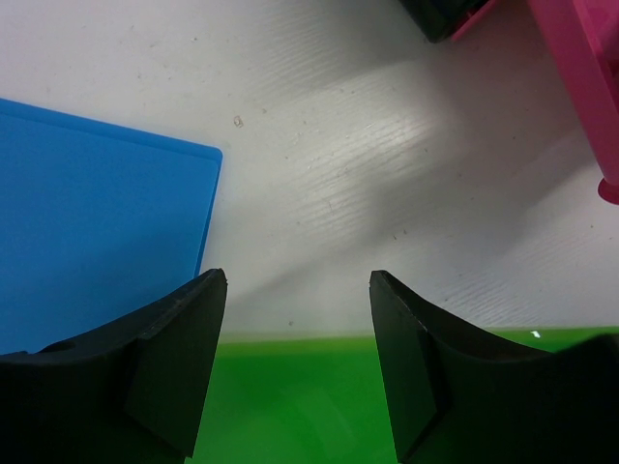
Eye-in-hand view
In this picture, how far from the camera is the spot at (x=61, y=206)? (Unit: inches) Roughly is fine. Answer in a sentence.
The z-distance from the camera to the spot at (x=61, y=206) is 9 inches.
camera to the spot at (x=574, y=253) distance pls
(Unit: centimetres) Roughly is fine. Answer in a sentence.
Measured from the camera, the spot at (x=574, y=253) is 25 centimetres away.
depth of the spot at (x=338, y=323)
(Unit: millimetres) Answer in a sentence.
Along the camera's viewing axis, the spot at (x=338, y=323) is 242 millimetres out.
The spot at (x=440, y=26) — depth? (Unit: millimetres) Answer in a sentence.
The spot at (x=440, y=26) appears at a camera distance of 206 millimetres.
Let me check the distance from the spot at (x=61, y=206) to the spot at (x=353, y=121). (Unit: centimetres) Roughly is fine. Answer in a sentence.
The distance from the spot at (x=61, y=206) to the spot at (x=353, y=121) is 18 centimetres.
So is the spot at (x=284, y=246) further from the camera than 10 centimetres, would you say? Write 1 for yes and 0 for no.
1
